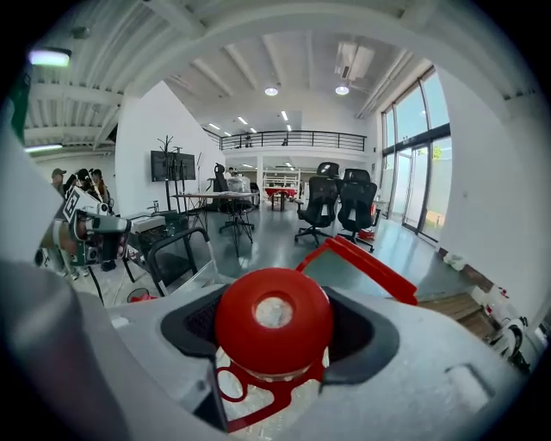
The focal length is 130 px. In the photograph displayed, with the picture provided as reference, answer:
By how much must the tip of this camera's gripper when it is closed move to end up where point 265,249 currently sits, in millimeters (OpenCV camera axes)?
(-159, 316, 1664)

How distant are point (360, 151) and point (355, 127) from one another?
4.162 ft

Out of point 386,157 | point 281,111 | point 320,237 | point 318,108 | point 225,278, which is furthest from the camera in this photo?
point 281,111

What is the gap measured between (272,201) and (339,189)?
2.85 meters

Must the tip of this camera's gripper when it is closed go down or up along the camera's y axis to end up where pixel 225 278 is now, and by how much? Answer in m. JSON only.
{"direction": "down", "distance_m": 0.502}

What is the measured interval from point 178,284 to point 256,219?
220.8 cm

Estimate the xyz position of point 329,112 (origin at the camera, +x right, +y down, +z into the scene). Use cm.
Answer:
(251.7, -537.7, 497.2)

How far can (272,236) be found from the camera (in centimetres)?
219.2

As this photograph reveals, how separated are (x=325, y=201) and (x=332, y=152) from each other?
5.14m

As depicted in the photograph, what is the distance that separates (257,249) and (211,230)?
117.8cm

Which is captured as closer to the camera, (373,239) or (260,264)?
(260,264)

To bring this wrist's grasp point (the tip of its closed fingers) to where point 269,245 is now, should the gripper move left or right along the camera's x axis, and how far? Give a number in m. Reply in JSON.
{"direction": "left", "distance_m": 0.105}

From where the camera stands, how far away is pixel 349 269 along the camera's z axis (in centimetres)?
135.1

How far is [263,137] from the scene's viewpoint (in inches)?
240.13

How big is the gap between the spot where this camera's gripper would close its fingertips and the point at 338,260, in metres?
1.68

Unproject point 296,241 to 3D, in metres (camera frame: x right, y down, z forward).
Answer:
(0.302, 0.301, 2.043)

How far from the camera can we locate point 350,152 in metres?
5.21

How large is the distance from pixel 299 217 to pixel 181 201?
3077 mm

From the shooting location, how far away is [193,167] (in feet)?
9.99

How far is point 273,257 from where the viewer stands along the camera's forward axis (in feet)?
5.20

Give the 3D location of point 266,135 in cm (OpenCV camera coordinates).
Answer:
(-56.7, -443.7, 589.9)

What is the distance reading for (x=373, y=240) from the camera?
2.13m

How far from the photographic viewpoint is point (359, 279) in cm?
116.9

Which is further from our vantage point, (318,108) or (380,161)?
(318,108)

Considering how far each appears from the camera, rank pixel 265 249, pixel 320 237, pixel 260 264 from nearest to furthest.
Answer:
pixel 260 264, pixel 265 249, pixel 320 237

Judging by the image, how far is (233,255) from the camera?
157.1cm

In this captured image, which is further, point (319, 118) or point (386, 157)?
point (319, 118)
